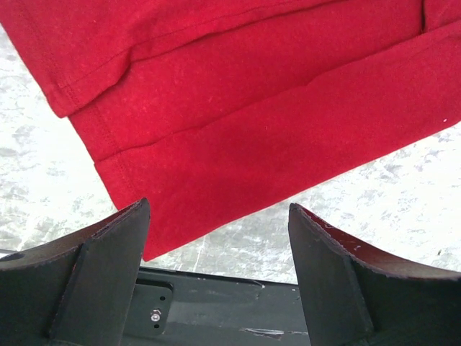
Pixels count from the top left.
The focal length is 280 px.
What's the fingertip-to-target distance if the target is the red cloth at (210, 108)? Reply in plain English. The straight-line distance between the gripper tips and the red cloth at (210, 108) is 150 millimeters.
